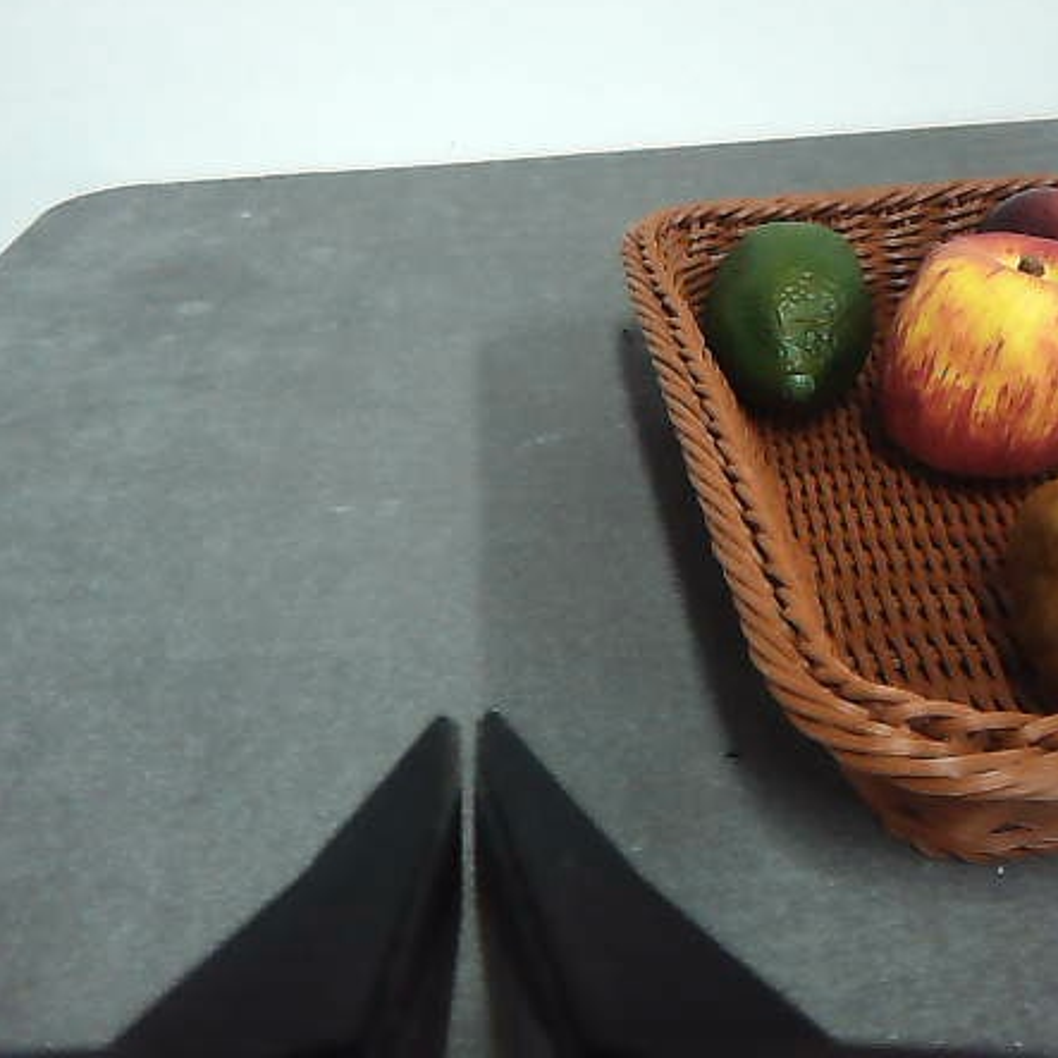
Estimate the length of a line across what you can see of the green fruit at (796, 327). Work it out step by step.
Real span ≈ 6.8 cm
Endpoints: (745, 234), (839, 403)
Span in the image = √((839 − 745)² + (403 − 234)²) = 193 px
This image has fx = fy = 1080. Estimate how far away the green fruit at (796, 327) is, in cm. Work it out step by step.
Depth = focal length × real span / span in the image = 1080 × 6.8 / 193 = 38.1 cm
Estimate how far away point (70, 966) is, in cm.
23.1
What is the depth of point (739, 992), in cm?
7.2
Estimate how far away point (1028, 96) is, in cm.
69.2
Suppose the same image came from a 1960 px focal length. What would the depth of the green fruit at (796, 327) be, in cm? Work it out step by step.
Depth = focal length × real span / span in the image = 1960 × 6.8 / 193 = 69.1 cm
